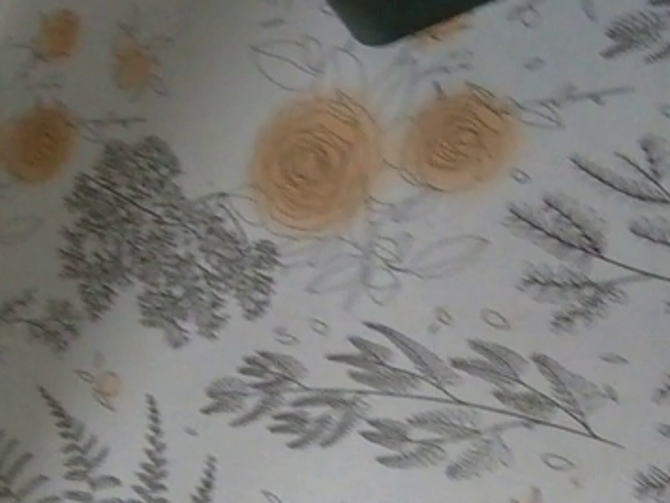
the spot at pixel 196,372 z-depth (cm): 21.2
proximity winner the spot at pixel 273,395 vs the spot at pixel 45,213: spot at pixel 273,395
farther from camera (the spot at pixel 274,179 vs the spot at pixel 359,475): spot at pixel 274,179
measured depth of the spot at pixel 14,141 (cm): 26.2
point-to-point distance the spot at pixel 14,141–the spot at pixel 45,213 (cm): 3.3
